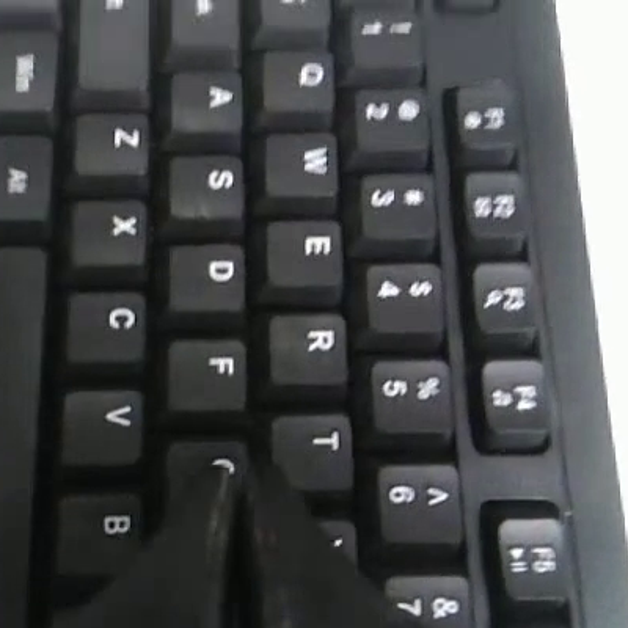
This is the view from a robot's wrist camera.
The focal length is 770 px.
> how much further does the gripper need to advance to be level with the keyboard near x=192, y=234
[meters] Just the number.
0.051
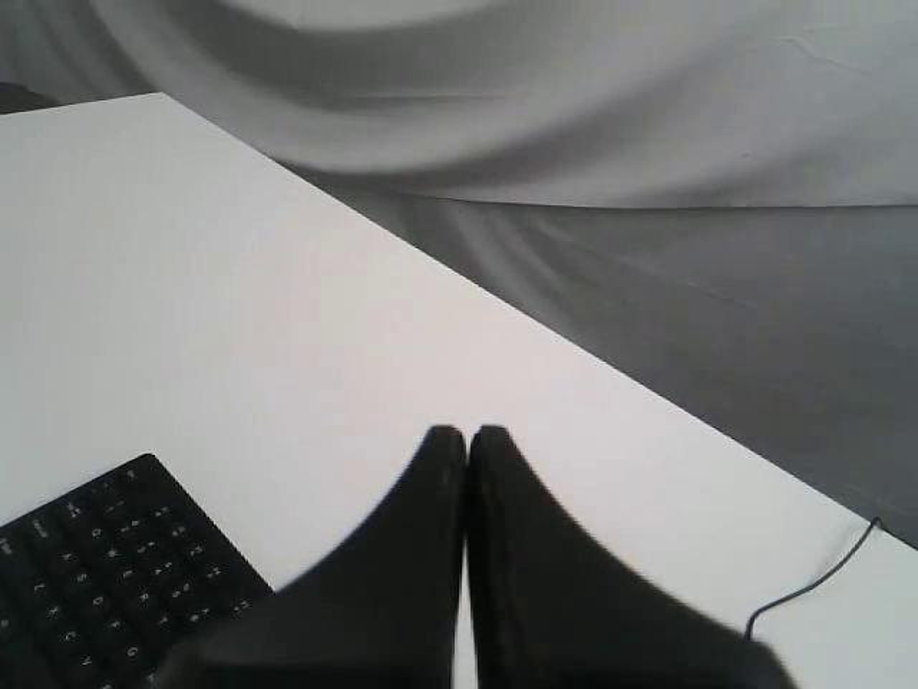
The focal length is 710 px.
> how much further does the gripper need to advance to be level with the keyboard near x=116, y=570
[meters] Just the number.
0.236
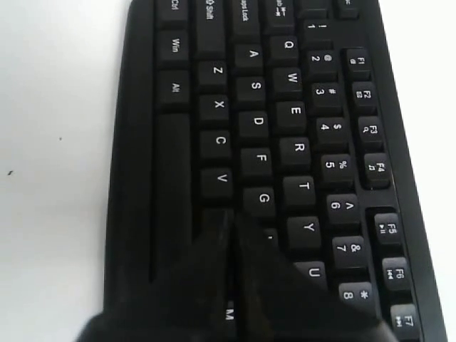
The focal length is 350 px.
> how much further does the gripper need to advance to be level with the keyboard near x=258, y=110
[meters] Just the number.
0.072
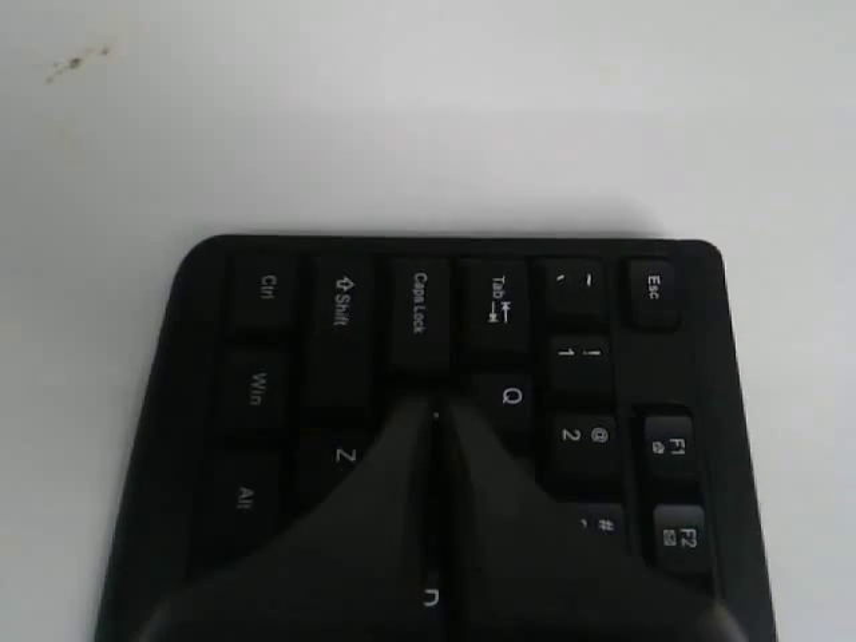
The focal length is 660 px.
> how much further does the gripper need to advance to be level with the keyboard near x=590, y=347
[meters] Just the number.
0.042
